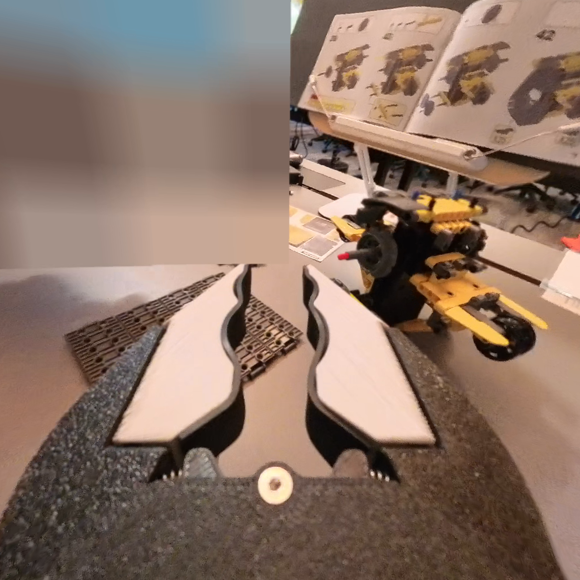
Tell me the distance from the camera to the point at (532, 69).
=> That's 30 centimetres.
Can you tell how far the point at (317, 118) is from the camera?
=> About 46 centimetres from the camera.
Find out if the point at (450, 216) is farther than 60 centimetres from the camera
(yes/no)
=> No.
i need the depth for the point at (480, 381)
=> The depth is 26 centimetres.
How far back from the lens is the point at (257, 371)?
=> Its depth is about 23 centimetres.
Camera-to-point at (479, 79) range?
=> 32 centimetres from the camera.
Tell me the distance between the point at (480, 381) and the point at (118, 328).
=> Just about 31 centimetres.
